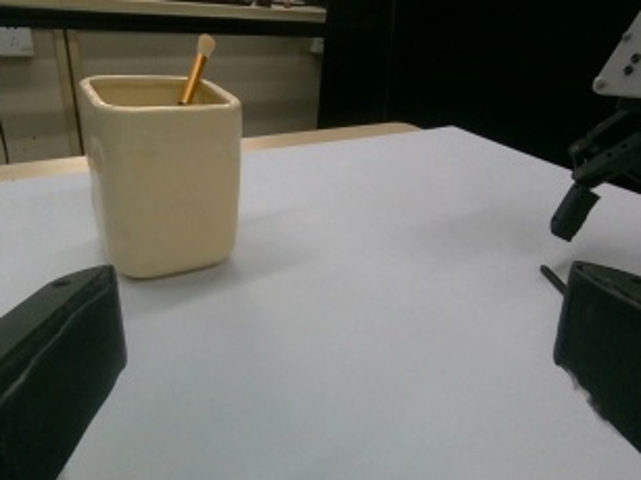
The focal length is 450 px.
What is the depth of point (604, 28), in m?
0.970
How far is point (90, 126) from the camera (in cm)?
24.8
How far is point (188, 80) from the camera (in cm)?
30.3
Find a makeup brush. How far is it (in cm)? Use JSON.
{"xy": [207, 42], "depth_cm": 30.2}
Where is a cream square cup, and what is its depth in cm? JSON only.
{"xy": [163, 147], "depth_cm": 24.5}
